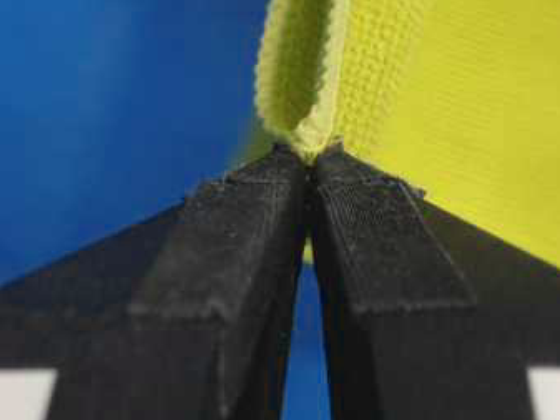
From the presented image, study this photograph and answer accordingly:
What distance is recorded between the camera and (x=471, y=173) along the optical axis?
0.640ft

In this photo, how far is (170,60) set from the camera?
223mm

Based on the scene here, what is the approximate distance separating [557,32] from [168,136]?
0.264ft

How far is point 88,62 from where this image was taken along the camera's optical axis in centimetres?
22.5

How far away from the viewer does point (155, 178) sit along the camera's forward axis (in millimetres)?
216

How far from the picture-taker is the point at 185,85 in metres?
0.22

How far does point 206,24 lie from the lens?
0.735ft

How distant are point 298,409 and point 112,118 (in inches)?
2.79

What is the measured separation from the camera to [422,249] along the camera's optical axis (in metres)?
0.10

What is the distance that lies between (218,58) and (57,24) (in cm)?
3.7

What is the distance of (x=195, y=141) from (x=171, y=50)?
2.2 cm

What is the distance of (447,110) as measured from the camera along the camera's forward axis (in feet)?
0.64

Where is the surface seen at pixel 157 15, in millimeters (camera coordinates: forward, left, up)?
(226, 27, 42)

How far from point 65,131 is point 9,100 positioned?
15mm

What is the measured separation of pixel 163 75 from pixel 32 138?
30 millimetres

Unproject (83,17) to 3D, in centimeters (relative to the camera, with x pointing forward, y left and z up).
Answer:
(22.8, 4.3, 4.2)

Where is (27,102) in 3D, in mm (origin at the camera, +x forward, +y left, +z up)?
(224, 54, 23)

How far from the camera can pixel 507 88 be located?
0.20 m
